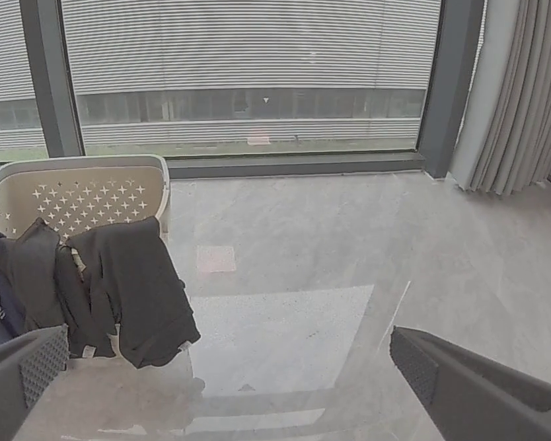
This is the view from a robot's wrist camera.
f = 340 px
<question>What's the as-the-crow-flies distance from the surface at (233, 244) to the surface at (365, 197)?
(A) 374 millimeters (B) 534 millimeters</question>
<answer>B</answer>
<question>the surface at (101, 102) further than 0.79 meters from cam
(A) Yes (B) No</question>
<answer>A</answer>
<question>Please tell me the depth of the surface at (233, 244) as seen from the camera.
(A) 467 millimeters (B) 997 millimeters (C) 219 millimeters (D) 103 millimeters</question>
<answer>B</answer>
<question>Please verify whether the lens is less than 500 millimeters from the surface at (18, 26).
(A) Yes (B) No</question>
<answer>B</answer>
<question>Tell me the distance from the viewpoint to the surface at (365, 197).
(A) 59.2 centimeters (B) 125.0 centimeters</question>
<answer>B</answer>
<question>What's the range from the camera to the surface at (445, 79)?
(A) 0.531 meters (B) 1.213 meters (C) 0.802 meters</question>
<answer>B</answer>
